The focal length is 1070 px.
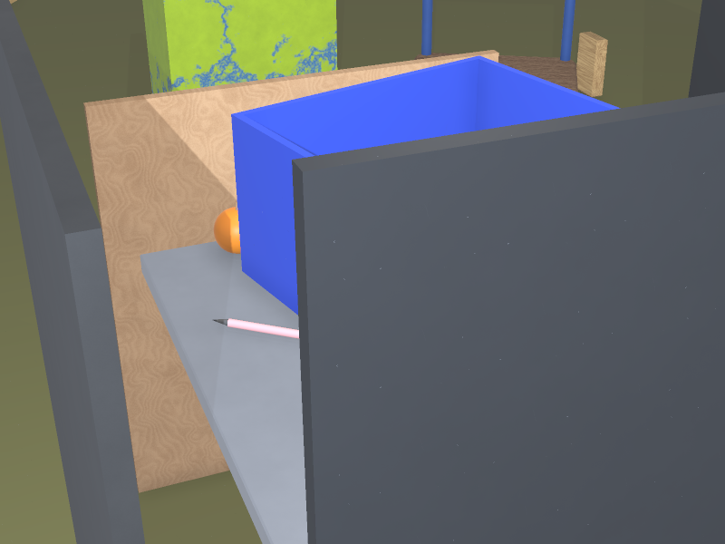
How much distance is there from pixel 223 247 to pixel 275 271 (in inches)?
5.49

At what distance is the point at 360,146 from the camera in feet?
4.73

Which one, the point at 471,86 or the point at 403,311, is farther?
the point at 471,86

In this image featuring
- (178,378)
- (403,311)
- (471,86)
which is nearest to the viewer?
(403,311)

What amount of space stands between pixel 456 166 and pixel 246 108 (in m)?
1.17

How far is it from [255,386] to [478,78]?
59.1 cm

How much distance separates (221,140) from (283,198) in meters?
0.56

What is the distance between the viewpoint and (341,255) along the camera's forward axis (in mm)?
661

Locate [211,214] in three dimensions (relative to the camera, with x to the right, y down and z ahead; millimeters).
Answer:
(-261, -99, 1850)

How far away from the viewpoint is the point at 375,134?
144.9 cm

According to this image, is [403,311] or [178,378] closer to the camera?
[403,311]

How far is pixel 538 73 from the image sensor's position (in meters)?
2.81

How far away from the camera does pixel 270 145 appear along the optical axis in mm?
1255

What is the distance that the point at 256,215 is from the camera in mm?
1337

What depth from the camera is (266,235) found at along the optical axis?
4.364 ft

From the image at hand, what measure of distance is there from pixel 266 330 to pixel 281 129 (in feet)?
0.86

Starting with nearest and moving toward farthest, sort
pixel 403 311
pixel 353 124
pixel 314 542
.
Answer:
pixel 403 311, pixel 314 542, pixel 353 124

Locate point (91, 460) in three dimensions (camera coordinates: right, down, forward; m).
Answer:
(-0.195, 0.135, 0.770)

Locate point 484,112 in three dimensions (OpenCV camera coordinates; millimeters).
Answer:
(174, -227, 1527)

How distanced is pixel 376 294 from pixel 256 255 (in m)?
0.70

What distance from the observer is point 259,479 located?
3.441ft

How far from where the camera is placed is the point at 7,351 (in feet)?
8.21

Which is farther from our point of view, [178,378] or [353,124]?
[178,378]
